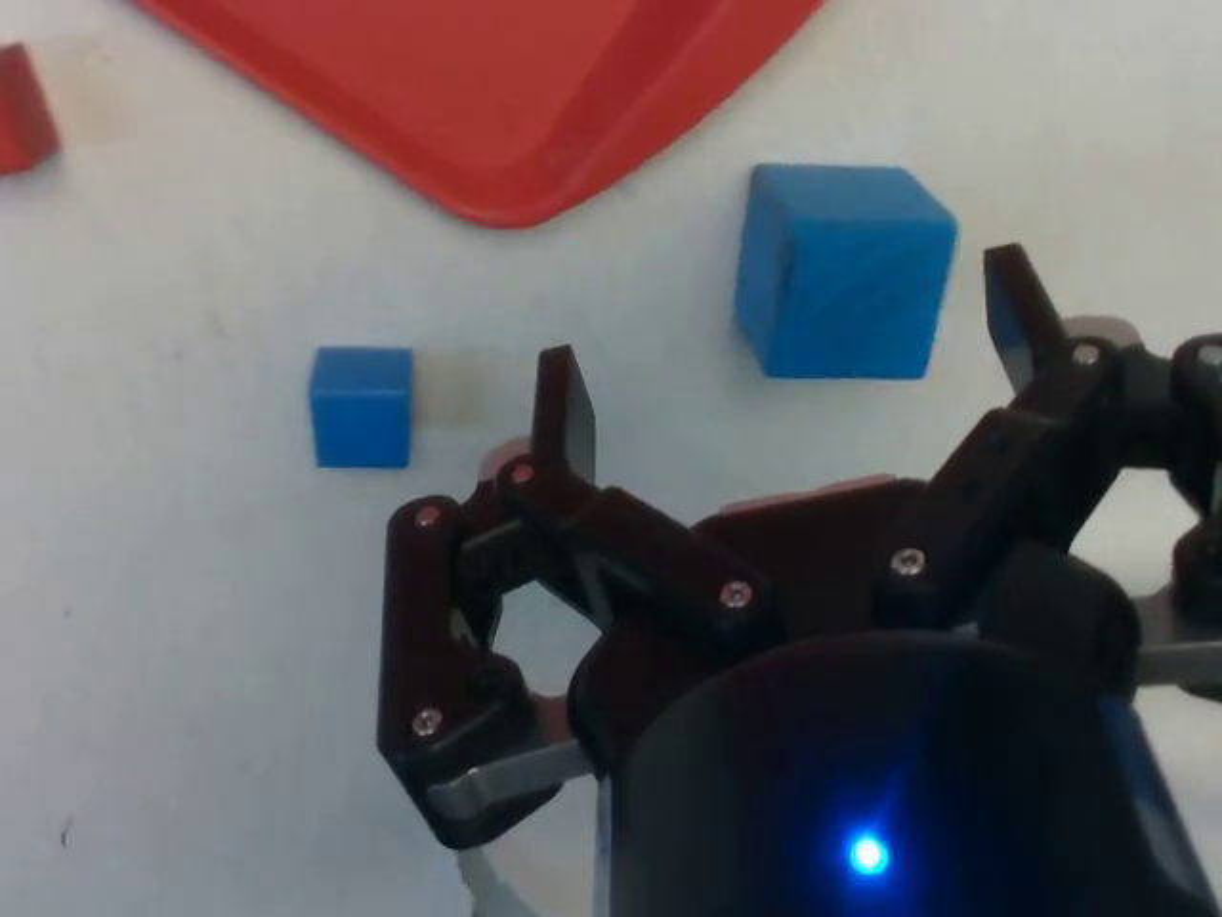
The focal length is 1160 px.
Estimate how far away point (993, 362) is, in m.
0.40
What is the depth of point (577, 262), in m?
0.37
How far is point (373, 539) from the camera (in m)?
0.41
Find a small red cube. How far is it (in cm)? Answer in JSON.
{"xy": [21, 109], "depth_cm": 31.1}
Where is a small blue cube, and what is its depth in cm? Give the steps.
Position in the image: (363, 405)
Endpoints: (361, 348), (361, 467)
Apparent size = 467 - 348 = 119 px
Physical size: about 3.8 cm
Distance = focal length * physical size / apparent size = 1160 * 3.8 / 119 = 37.0 cm
